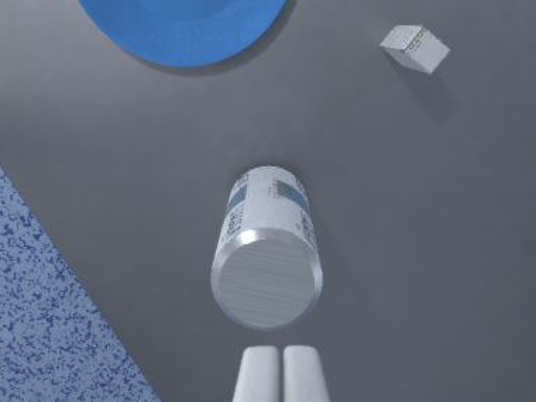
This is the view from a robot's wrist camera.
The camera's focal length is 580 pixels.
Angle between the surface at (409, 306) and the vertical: 90 degrees
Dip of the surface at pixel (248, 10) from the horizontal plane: 24 degrees
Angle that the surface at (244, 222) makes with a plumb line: 0 degrees
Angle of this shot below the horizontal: 73 degrees
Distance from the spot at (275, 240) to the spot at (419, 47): 5.1 inches
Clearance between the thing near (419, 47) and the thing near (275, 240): 3.9 inches
